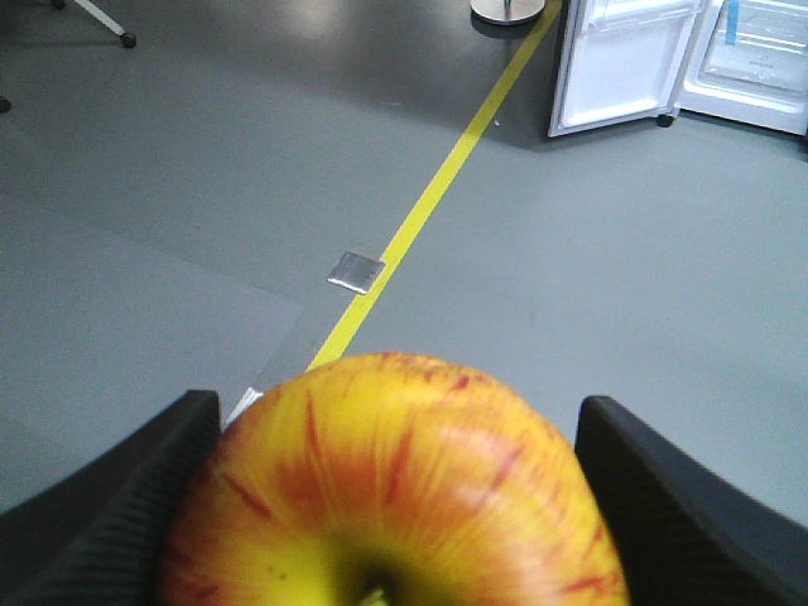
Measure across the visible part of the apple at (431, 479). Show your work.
Real size ≈ 6.1 cm
Endpoints: (192, 479), (583, 479)
Apparent size = 583 - 192 = 391 px
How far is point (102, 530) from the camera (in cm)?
7.6
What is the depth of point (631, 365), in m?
1.367
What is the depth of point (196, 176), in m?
1.869
